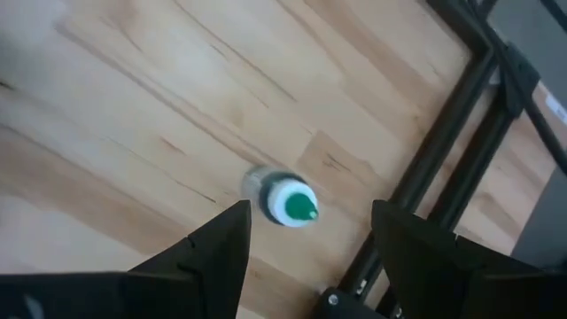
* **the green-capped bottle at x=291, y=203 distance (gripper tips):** 8.5 cm
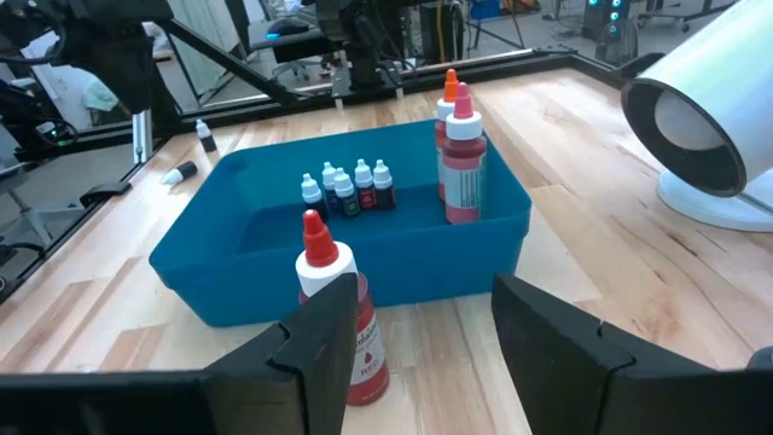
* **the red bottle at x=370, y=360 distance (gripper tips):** 11.5 cm
